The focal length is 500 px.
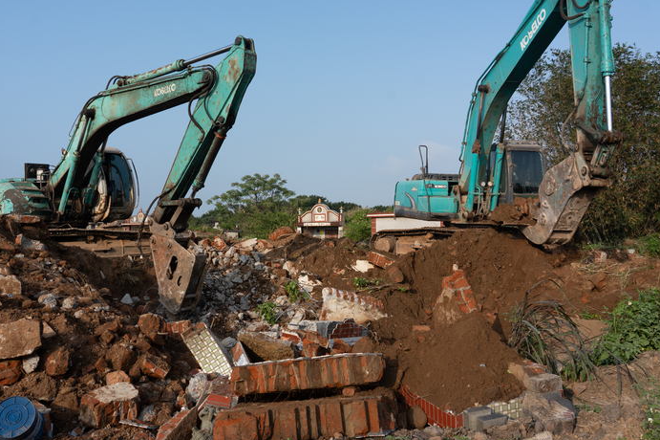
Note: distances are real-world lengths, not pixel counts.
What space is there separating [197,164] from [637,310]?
562 cm

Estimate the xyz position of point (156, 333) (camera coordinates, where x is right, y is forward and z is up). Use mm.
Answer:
(-1794, 5241, -1167)

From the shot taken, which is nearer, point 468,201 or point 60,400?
point 60,400

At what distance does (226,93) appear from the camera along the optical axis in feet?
21.2

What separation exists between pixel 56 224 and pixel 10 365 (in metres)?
4.97

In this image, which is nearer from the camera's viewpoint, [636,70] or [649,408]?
[649,408]

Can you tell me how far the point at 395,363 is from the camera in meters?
4.60

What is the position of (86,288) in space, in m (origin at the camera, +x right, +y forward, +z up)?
(-2.97, 6.19, -0.83)

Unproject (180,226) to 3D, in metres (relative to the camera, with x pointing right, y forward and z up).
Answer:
(-2.05, 6.94, -0.08)

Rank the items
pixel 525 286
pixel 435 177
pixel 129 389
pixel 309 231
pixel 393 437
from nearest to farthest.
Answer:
1. pixel 393 437
2. pixel 129 389
3. pixel 525 286
4. pixel 435 177
5. pixel 309 231

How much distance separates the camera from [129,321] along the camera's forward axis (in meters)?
5.84

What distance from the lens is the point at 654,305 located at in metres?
5.47

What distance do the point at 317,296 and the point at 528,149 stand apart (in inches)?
206

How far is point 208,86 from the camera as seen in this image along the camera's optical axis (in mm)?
6607

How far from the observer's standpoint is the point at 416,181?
36.7 feet

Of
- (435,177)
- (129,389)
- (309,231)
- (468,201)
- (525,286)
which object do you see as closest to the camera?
(129,389)

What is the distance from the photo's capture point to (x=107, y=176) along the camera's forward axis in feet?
31.2

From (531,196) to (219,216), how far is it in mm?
33462

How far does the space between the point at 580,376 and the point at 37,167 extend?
376 inches

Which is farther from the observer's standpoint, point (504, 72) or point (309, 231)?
point (309, 231)

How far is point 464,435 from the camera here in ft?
12.2

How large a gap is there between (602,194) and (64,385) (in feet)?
39.6

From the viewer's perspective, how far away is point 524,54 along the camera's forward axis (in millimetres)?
8406
